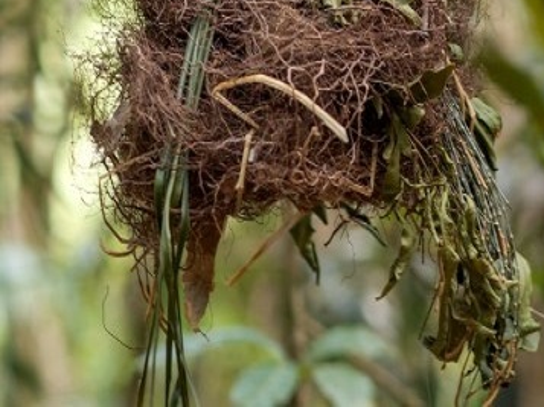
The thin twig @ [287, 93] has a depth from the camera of 41.8 inches.
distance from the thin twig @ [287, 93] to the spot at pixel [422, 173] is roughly 3.6 inches
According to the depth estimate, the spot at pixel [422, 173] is 44.0 inches from the camera.
